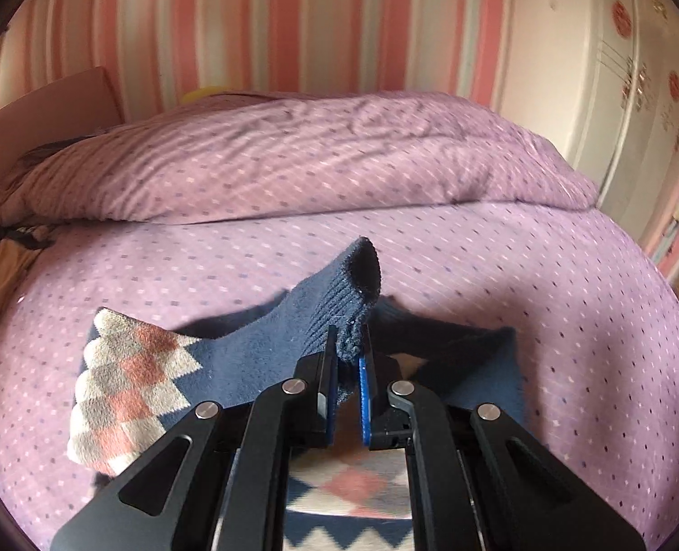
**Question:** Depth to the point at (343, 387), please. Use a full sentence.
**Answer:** From where the picture was taken, the point at (343, 387) is about 111 millimetres away.

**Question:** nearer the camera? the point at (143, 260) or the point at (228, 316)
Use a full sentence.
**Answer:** When the point at (143, 260) and the point at (228, 316) are compared by distance to the camera, the closer is the point at (228, 316).

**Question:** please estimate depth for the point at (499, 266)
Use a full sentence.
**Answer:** Seen from the camera, the point at (499, 266) lies at a depth of 430 millimetres.

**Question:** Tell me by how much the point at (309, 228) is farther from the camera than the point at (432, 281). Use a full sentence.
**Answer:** Along the optical axis, the point at (309, 228) is offset behind the point at (432, 281) by 94 millimetres.

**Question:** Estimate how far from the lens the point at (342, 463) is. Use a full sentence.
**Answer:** Relative to the camera, the point at (342, 463) sits at a depth of 211 millimetres.

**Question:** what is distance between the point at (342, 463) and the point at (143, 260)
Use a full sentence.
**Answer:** A string stretched from the point at (342, 463) to the point at (143, 260) would measure 465 millimetres.

